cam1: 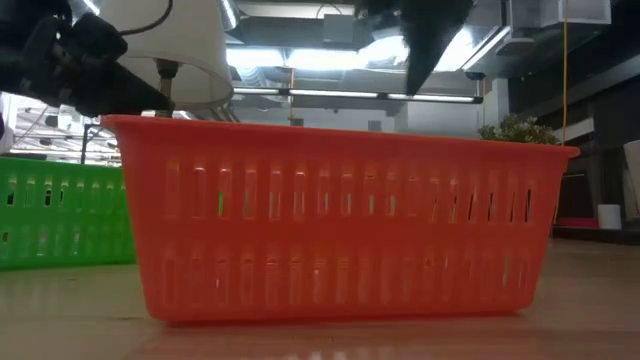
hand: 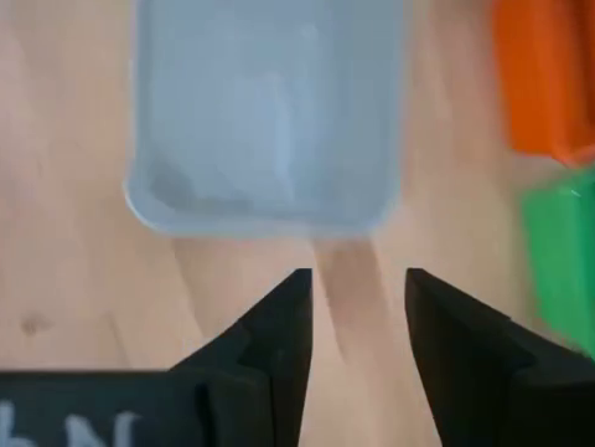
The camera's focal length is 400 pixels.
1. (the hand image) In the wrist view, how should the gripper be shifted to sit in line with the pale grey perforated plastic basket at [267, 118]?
0.043m to the left, 0.026m up.
